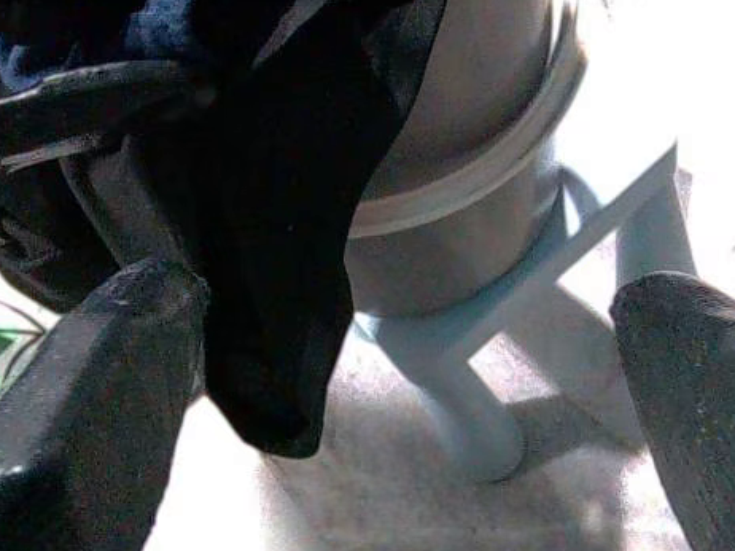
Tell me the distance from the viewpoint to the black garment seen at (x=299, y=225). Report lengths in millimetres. 245
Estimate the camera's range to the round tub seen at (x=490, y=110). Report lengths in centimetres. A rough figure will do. 33
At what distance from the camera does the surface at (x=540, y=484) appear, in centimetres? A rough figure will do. 66
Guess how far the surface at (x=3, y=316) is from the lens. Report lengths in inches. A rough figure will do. 42
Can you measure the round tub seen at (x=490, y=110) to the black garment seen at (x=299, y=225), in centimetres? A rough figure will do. 14
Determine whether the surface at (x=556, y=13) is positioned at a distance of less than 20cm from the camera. nope
